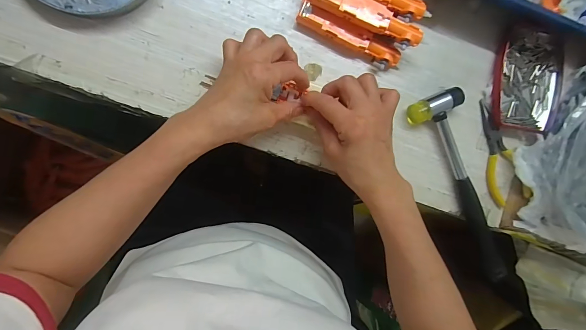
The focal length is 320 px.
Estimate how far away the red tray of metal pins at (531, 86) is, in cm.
38.7
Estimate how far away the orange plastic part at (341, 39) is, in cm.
35.1
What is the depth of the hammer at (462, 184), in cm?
38.0
